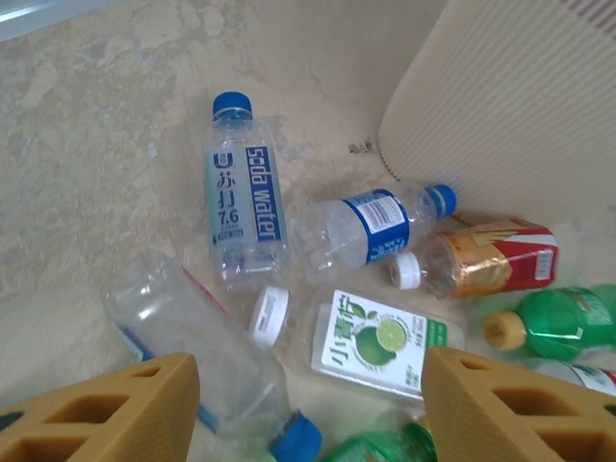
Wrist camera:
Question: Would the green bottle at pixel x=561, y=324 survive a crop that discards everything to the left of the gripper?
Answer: yes

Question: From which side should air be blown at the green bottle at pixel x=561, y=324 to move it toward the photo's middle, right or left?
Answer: right

